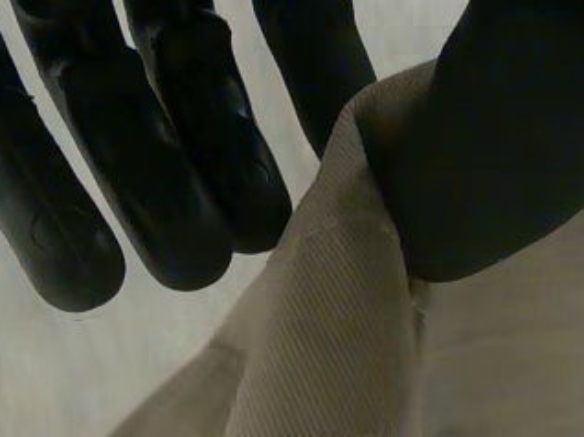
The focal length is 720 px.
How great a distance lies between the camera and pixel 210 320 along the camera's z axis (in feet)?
2.278

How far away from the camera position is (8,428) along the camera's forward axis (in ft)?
2.111

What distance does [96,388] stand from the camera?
66.3cm

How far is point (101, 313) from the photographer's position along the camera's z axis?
26.60 inches

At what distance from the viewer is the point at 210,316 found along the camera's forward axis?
0.695 meters
